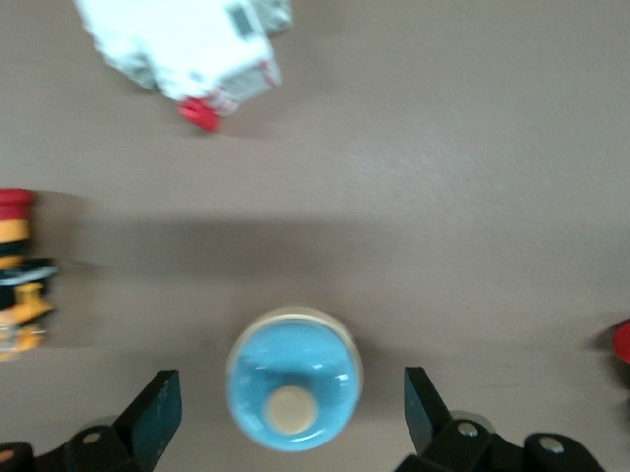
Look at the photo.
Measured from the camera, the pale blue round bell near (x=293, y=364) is 16 cm away.
